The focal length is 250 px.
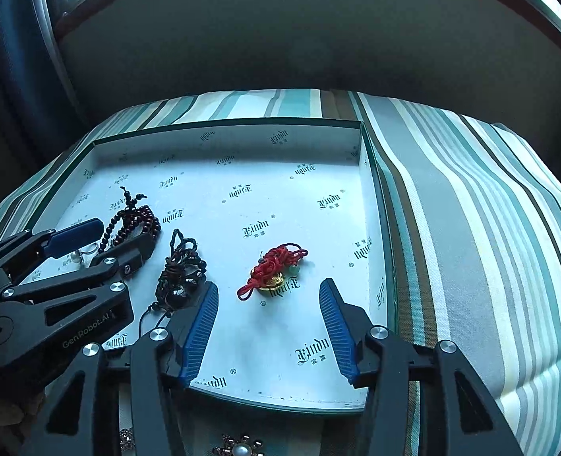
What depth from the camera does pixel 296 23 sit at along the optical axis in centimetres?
44.0

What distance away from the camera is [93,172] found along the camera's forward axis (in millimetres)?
250

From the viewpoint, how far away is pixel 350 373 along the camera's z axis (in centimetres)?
6.8

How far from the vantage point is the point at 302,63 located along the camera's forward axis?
0.530m

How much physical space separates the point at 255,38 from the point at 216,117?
0.382 m

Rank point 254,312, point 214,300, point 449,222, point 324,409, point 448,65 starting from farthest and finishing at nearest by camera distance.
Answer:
point 448,65 > point 449,222 > point 254,312 > point 214,300 > point 324,409

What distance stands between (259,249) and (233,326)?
55 mm

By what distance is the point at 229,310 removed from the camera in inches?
5.43

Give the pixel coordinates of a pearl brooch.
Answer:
(242, 455)

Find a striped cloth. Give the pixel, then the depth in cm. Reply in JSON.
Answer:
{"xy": [465, 238], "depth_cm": 15.6}

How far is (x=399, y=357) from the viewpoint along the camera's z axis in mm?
64

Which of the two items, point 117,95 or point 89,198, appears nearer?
point 89,198

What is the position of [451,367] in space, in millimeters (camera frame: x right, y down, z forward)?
(56, 45, 55)

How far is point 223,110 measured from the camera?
1.018 ft

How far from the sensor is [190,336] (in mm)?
77

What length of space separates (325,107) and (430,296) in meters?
0.290

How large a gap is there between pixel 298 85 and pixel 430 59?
386 mm

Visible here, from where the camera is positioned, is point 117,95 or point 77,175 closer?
point 77,175

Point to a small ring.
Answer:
[86, 250]

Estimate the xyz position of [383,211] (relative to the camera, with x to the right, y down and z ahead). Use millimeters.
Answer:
(61, -10, 134)
